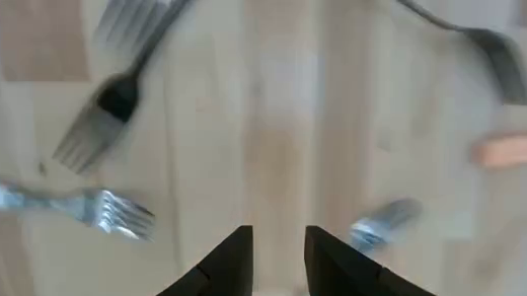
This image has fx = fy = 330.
(1) Swiping the dark fork at <102, 112> toward the gripper: left or right, from the camera's view?
Solution: Right
(2) To get the dark fork at <102, 112> out of the picture by the longest sideways route, do I slide it right or left?
Solution: Right
(3) Which direction, right or left, in the camera's frame, would you tell someone to slide the pale-handled fork at <41, 198> so it sits level with the gripper side to side?
Solution: Right
(4) If the robot collected items in top-down order as shown in the photo, which of the dark fork at <102, 112> or the pale-handled fork at <41, 198> would be collected later?
Solution: The pale-handled fork
